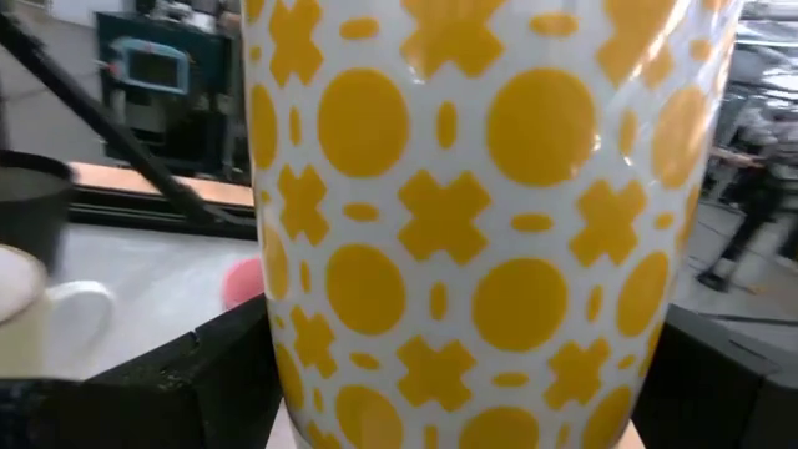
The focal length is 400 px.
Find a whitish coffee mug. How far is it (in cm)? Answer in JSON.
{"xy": [40, 317], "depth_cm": 22.6}
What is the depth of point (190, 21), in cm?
225.8
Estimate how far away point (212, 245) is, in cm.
51.3
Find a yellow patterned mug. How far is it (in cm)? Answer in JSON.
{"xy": [480, 130], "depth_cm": 5.0}
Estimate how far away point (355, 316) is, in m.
0.060
